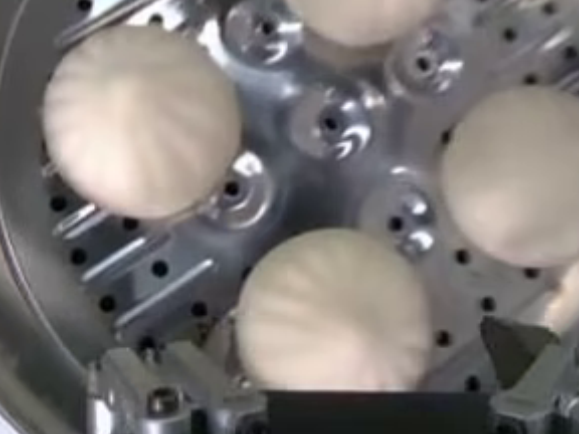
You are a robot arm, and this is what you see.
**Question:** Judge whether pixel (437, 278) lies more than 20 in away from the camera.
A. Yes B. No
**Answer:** B

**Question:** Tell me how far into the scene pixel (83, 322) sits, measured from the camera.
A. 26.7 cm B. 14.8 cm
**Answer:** A

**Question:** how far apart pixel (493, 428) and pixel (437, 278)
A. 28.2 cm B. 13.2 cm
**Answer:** B

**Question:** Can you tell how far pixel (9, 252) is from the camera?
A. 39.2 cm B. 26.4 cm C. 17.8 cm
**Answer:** B

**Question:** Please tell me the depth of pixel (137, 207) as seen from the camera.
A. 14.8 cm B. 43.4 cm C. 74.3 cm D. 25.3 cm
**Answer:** D

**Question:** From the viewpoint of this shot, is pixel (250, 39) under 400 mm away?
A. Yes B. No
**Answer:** A

